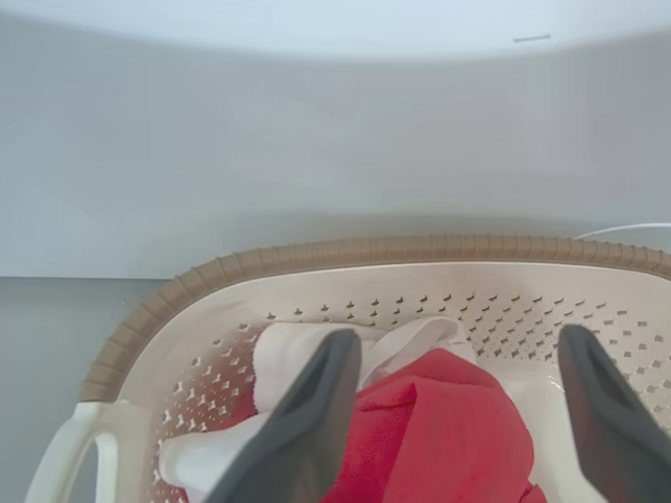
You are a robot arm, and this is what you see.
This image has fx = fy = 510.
Tell me the distance from the viewpoint to the surface at (228, 109). (in inches)
Answer:
Approximately 8 inches.
i need the depth for the surface at (270, 67)
(in inches)
Answer:
Approximately 7 inches.
What's the camera's distance to the surface at (664, 368)? (in inches)
Answer:
Approximately 9 inches.
The surface at (424, 104): more than 10 inches from the lens or not? Write 1 for yes and 0 for no.
Answer:
0
How much distance separates the camera from the surface at (26, 55)? (in inches)
Answer:
Approximately 7 inches.
Report the point-to-point distance between the surface at (26, 55) and the surface at (270, 67). (in inches)
Answer:
Approximately 3 inches.
